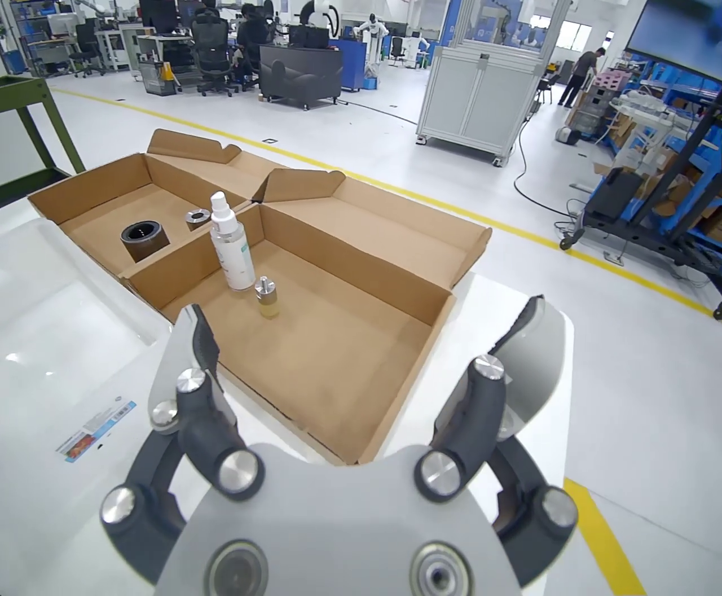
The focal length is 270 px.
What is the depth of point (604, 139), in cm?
360.6
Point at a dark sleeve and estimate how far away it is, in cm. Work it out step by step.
Position in the image: (145, 240)
Opposite edges: (126, 248), (162, 227)
Apparent size = √((162 − 126)² + (248 − 227)²) = 42 px
Real size ≈ 5.2 cm
Distance from the camera = focal length × real size ÷ apparent size = 270 × 5.2 ÷ 42 = 33.4 cm
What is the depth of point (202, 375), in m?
0.083
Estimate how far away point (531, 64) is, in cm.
211.7
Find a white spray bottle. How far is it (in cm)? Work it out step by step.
Position in the image: (228, 248)
Opposite edges: (213, 245), (246, 236)
Apparent size = √((246 − 213)² + (245 − 236)²) = 34 px
Real size ≈ 4.1 cm
Distance from the camera = focal length × real size ÷ apparent size = 270 × 4.1 ÷ 34 = 32.6 cm
